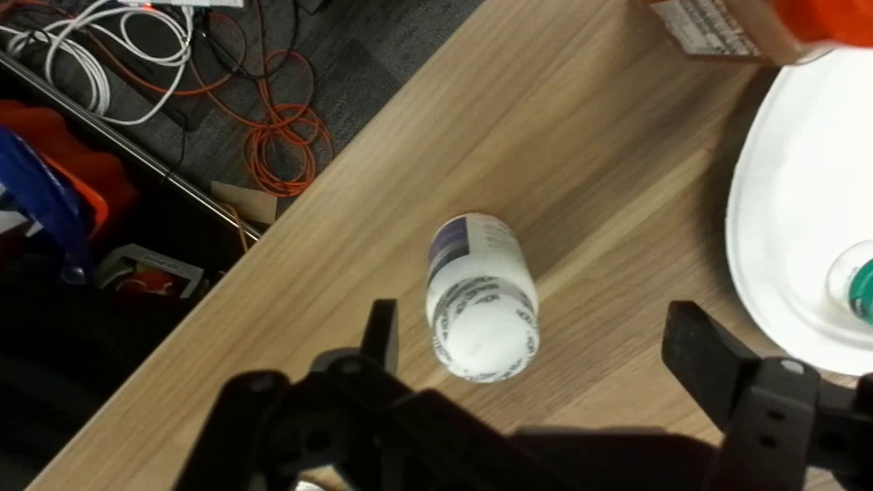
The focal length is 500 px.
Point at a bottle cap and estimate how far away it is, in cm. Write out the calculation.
Location: (486, 335)
Edges: (477, 278), (492, 381)
Size in the image = sqrt((492 - 477)**2 + (381 - 278)**2) = 104 px
Actual size ~ 4.1 cm
Distance = focal length * actual size / size in the image = 500 * 4.1 / 104 = 19.7 cm
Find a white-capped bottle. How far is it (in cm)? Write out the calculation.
Location: (483, 302)
Edges: (426, 299), (536, 295)
Size in the image = sqrt((536 - 426)**2 + (299 - 295)**2) = 110 px
Actual size ~ 4.3 cm
Distance = focal length * actual size / size in the image = 500 * 4.3 / 110 = 19.5 cm
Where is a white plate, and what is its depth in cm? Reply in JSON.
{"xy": [801, 188], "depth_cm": 24.2}
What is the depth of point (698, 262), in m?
0.261
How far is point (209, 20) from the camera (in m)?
1.217
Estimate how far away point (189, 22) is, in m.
1.200
